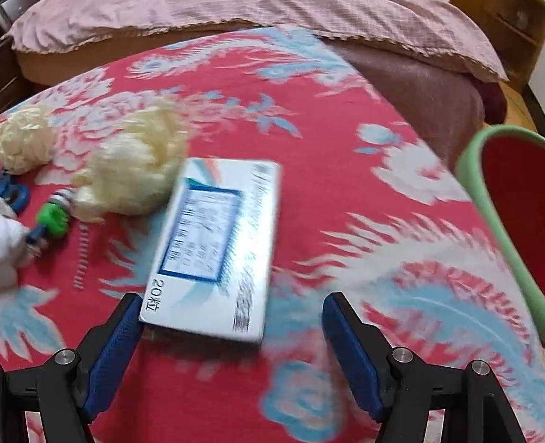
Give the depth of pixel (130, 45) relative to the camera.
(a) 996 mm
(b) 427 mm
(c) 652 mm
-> c
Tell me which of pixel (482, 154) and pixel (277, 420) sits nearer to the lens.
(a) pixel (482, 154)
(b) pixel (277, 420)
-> b
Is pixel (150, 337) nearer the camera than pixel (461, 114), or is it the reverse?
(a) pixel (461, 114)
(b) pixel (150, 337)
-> b
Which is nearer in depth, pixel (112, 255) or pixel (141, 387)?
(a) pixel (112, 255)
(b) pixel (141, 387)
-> b
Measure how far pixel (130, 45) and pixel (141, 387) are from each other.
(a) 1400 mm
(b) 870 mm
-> b
